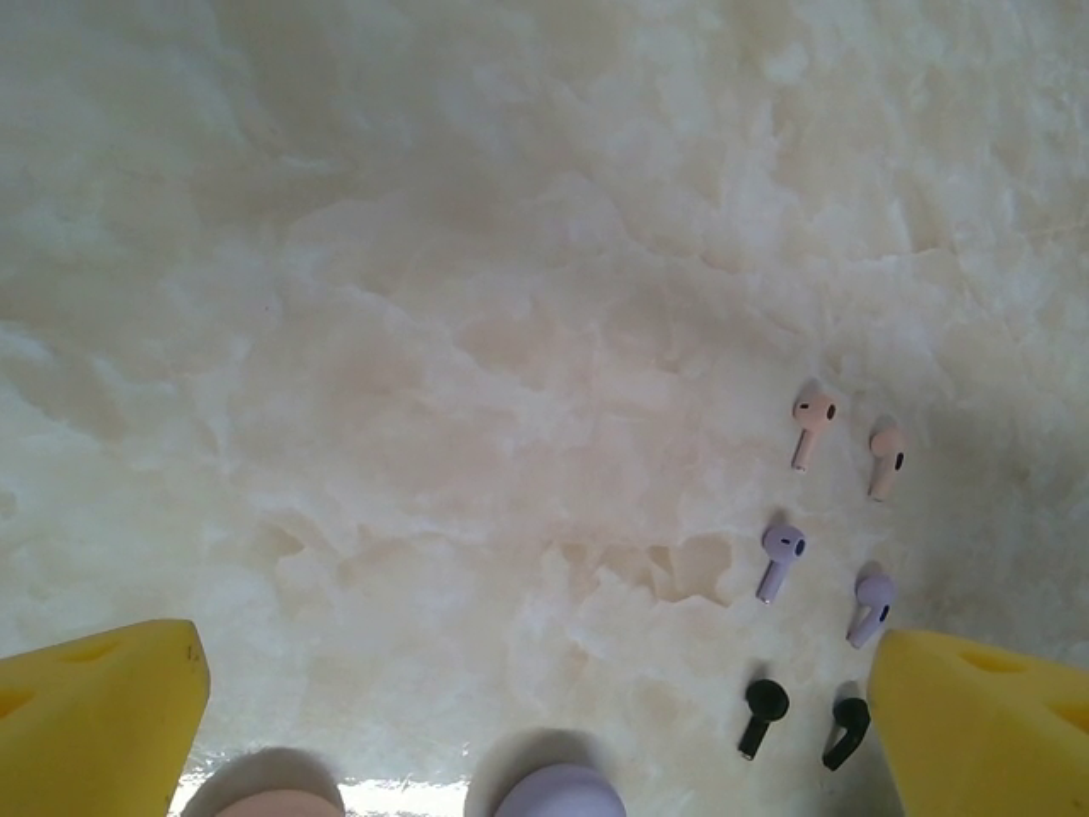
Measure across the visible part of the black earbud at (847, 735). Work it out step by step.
Physical span: about 2.8 cm
Opposite edges: (840, 765), (856, 699)
Span in the image = sqrt((856 - 840)^2 + (765 - 699)^2) = 68 px
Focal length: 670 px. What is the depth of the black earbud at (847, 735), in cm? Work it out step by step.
Distance = focal length * physical span / span in the image = 670 * 2.8 / 68 = 27.6 cm
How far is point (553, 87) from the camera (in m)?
0.22
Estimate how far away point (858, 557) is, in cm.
29.5
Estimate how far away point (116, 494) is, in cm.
17.2
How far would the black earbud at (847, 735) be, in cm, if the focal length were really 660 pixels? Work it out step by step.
Distance = focal length * physical span / span in the image = 660 * 2.8 / 68 = 27.2 cm
